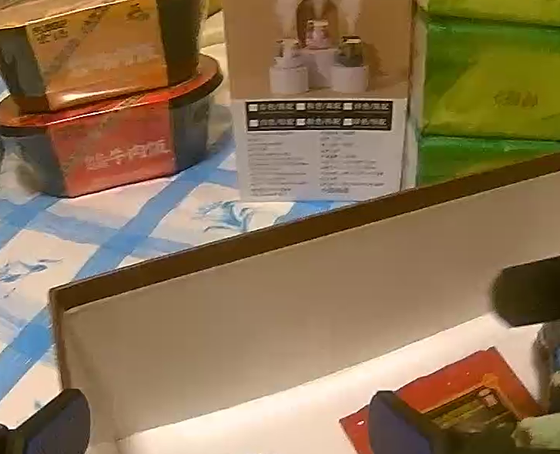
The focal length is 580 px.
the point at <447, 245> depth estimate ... 298 mm
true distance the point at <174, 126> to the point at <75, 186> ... 102 mm
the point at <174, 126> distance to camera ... 477 mm
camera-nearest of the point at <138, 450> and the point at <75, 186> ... The point at <138, 450>
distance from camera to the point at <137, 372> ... 262 mm
